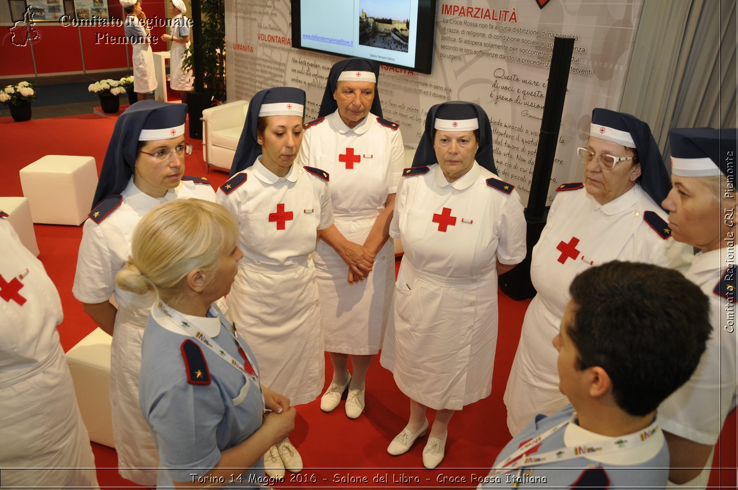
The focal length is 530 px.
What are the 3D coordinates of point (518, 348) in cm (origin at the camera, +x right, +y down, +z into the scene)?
(67, 46, 238)

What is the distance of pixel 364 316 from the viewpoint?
2939 millimetres

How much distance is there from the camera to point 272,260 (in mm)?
2393

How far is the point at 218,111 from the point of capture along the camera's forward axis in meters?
6.39

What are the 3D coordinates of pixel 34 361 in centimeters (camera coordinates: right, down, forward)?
(-110, 39, 175)

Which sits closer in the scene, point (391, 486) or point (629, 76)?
point (391, 486)

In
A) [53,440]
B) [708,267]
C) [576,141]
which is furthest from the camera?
[576,141]

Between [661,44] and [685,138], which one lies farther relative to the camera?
[661,44]

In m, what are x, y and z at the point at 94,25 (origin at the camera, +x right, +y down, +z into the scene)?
(-5.62, -4.50, 10.84)

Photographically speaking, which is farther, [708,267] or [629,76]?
[629,76]

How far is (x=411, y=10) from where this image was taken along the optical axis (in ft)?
16.7

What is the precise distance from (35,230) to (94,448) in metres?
3.15

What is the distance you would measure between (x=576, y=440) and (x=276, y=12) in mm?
7082

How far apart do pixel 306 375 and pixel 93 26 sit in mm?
11083

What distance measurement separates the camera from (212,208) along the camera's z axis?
1361mm

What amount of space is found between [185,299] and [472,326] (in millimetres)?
1467

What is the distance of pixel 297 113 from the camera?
7.84 feet

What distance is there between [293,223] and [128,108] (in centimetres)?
80

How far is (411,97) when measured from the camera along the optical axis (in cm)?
546

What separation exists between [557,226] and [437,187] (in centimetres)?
56

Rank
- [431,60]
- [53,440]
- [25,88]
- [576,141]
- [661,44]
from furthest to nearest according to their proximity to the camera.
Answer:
[25,88] > [431,60] > [576,141] > [661,44] > [53,440]

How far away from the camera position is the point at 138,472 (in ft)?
7.09

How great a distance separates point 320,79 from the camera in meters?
6.59
